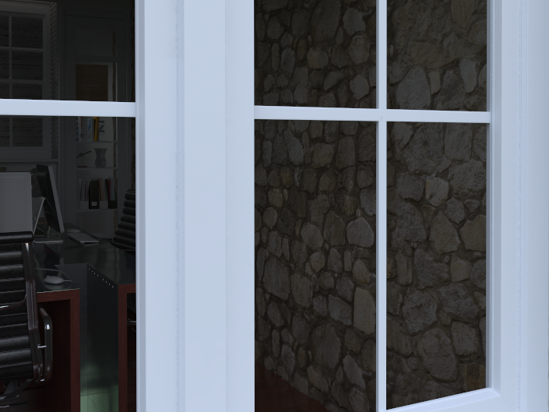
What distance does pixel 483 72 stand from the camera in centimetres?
248

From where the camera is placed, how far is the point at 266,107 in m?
1.16

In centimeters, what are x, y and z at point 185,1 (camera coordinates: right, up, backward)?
(-14, 31, -104)

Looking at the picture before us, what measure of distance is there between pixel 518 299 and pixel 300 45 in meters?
2.51

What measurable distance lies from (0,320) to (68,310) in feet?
1.20

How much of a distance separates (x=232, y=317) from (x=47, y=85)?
6040mm

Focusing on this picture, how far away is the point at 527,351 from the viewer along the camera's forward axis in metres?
1.43

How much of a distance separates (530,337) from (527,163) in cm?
36

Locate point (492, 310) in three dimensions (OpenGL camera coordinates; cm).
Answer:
(44, -21, -142)

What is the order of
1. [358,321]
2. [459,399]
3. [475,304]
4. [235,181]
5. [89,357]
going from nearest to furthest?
[235,181]
[459,399]
[475,304]
[358,321]
[89,357]

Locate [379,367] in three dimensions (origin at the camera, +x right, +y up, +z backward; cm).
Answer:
(20, -30, -131)

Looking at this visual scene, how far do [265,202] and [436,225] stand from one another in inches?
60.9

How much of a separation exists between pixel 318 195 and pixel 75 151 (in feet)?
11.9

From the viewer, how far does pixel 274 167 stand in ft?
13.2

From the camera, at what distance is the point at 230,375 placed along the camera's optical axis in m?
1.14

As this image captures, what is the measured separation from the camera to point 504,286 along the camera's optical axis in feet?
4.63

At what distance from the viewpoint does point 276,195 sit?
4.00m

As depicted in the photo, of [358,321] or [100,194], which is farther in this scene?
[100,194]

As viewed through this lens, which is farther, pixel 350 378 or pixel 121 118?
pixel 121 118

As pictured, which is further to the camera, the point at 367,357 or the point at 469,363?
the point at 367,357

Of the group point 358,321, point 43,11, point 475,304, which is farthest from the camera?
point 43,11

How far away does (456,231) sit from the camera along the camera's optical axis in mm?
2677

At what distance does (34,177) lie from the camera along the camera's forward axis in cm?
641
